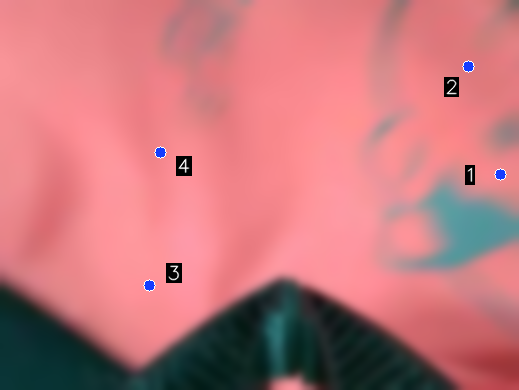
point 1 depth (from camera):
6.9 inches.
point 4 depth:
7.2 inches.
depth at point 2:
6.8 inches.
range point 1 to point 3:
4.2 inches.
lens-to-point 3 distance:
7.4 inches.
